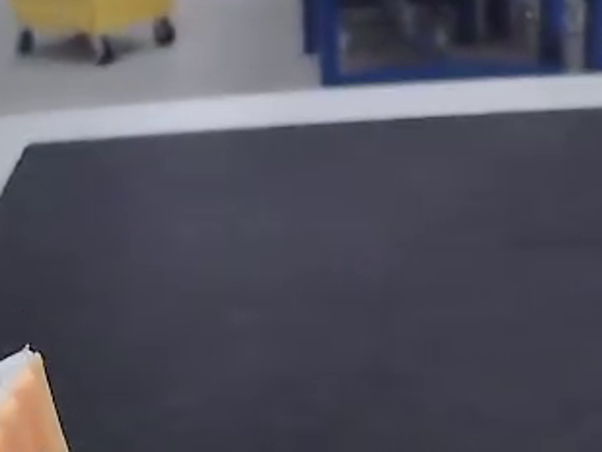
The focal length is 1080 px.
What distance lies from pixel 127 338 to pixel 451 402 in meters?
0.20

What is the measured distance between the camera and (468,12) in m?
4.41

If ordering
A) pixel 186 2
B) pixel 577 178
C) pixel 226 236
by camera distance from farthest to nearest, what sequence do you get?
pixel 186 2 > pixel 577 178 > pixel 226 236

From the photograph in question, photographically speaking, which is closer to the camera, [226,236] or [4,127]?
[226,236]

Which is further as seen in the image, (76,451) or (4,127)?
(4,127)

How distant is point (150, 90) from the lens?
4093 millimetres

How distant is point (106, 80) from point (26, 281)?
12.211 feet

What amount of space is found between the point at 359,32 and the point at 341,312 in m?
3.98

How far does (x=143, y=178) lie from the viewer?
0.86m

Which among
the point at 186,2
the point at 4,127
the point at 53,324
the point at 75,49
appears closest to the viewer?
the point at 53,324

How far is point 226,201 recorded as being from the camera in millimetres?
808

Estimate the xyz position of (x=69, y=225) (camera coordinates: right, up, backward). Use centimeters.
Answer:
(-17.6, 0.0, -78.5)

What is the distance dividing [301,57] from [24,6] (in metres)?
1.43

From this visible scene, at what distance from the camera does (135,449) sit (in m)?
0.51

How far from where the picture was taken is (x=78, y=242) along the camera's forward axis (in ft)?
2.47

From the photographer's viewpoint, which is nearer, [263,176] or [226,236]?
[226,236]

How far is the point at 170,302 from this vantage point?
0.66m

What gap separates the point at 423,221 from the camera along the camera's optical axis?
0.76 m

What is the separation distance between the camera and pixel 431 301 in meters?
0.64

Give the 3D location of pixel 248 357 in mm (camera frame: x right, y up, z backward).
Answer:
(-30, -72, -588)

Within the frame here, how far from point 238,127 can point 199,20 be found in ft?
14.38

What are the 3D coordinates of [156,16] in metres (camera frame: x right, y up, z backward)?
(-0.680, 0.946, -4.788)

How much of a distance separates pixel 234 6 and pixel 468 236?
4902mm
